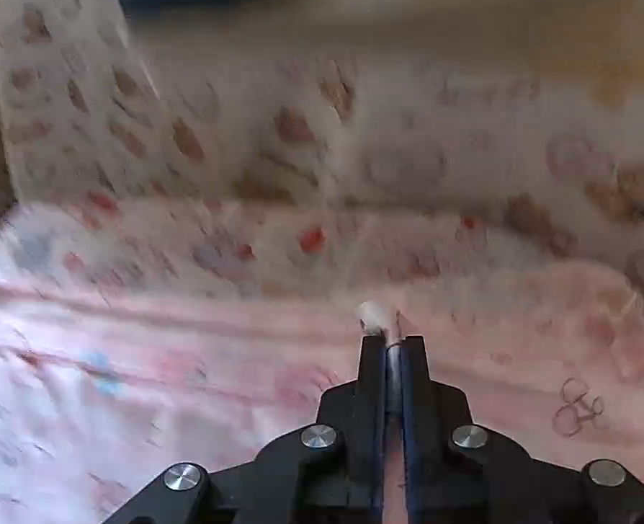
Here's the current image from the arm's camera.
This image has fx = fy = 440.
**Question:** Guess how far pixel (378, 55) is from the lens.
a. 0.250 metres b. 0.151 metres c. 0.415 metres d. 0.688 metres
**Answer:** b

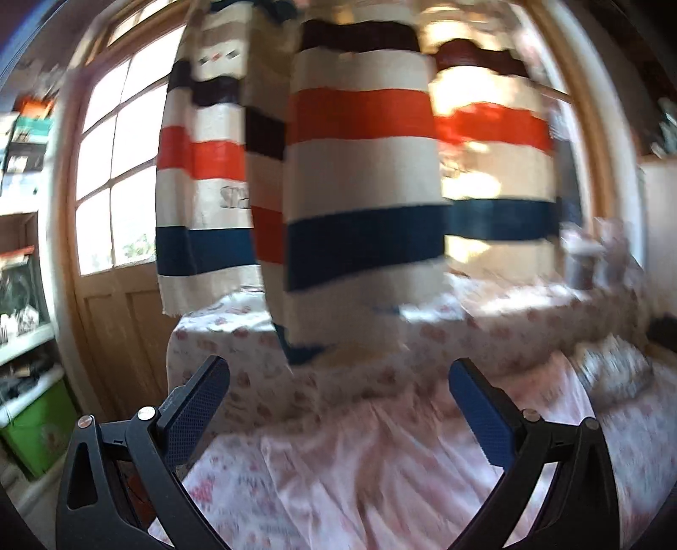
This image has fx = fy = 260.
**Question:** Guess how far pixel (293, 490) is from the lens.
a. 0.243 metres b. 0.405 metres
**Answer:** a

